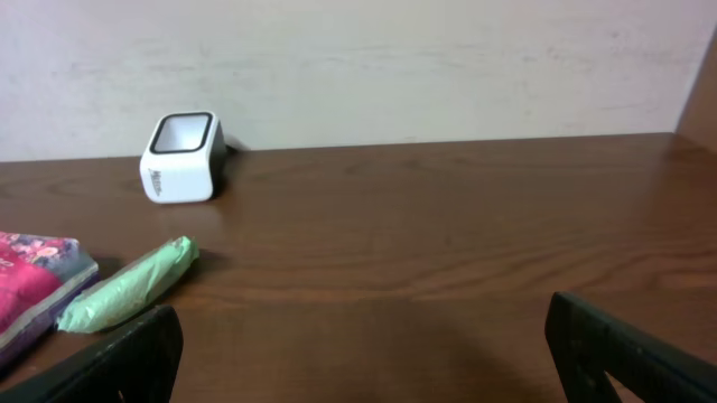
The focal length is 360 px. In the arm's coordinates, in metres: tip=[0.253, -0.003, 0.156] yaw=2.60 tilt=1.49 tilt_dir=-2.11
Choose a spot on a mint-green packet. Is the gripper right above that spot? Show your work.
Mint-green packet: at (115, 298)
Spot straight below the gripper: below the image
Gap right in the image ≈ -0.198 m
Gap up in the image ≈ 0.146 m
Image right, in the arm's axes = (cos(yaw), sin(yaw)) = (cos(2.60), sin(2.60)) = (-0.857, 0.516)
Image up, in the arm's axes = (-sin(yaw), cos(yaw)) = (-0.516, -0.857)
Move = gap right * image right + gap up * image up = -0.198 * (-0.857, 0.516) + 0.146 * (-0.516, -0.857) = (0.094, -0.227) m
Goal = tip + move = (0.253, -0.003) + (0.094, -0.227) = (0.347, -0.230) m
Length of the move = sqrt(0.094^2 + (-0.227)^2) = 0.246 m
Lined up (within 0.02 m)? 0.246 >= 0.02, so no
